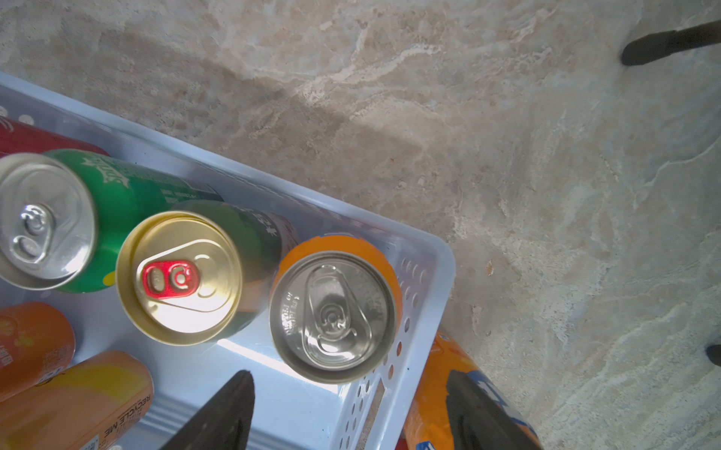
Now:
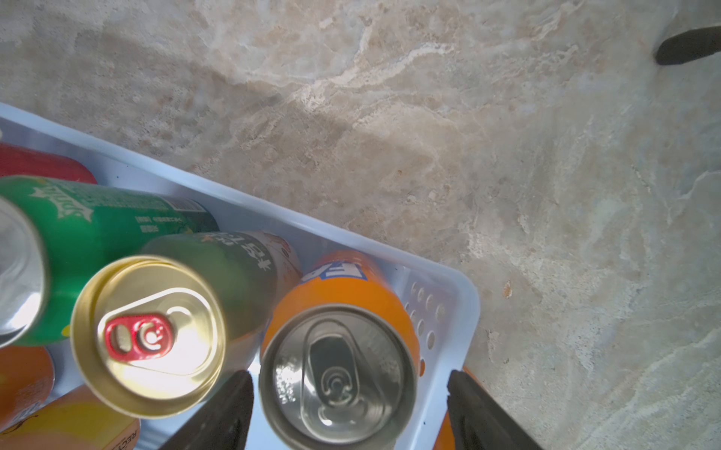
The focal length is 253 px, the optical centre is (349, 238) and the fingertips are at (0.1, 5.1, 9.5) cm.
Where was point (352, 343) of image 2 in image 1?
[345, 284]
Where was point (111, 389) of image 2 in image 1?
[145, 323]
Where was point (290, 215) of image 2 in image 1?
[295, 188]
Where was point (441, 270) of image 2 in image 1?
[423, 236]
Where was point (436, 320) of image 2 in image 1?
[420, 284]
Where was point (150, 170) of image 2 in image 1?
[175, 148]
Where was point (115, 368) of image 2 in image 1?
[149, 306]
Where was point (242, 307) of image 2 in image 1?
[255, 259]
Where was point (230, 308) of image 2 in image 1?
[245, 257]
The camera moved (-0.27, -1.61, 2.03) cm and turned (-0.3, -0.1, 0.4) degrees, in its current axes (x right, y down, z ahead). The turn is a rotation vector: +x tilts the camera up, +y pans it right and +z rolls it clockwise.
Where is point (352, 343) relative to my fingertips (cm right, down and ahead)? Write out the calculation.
In image 1: (345, 284)
Lens distortion: small
Without the rotation = (345, 284) rotated by (0.3, 0.1, -0.4) degrees = (346, 283)
Disparity in y = 283 - 343 = -60 px
Pixels from centre = 283 - 238 = 45 px
Depth = (focal length · move down - pixels from centre · move ahead) / disparity = (253 · (-1.61) - 45 · 2.03) / (-60) = (-407.33 - 91.35) / (-60) = -498.68 / (-60) = 8.3 cm
Right of the camera ≈ 0.1 cm
Down from the camera ≈ 3.2 cm
From the fingertips = (right, down, depth) - fingertips = (0.1, 3.2, 8.3) - (0.1, 5.1, 9.5) = (0.0, -1.9, -1.2) cm
Between the fingers? no
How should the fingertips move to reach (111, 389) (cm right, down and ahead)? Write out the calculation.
In image 1: (145, 323)
Lens distortion: small
Without the rotation = (145, 323) rotated by (0.3, 0.1, -0.4) degrees = (147, 323)
Disparity in y = 323 - 389 = -66 px
Pixels from centre = 323 - 238 = 85 px
Depth = (focal length · move down - pixels from centre · move ahead) / disparity = (253 · (-1.61) - 85 · 2.03) / (-66) = (-407.33 - 172.55) / (-66) = -579.88 / (-66) = 8.8 cm
Right of the camera ≈ -8.3 cm
Down from the camera ≈ 4.9 cm
From the fingertips = (right, down, depth) - fingertips = (-8.3, 4.9, 8.8) - (0.1, 5.1, 9.5) = (-8.4, -0.2, -0.7) cm
Between the fingers? no
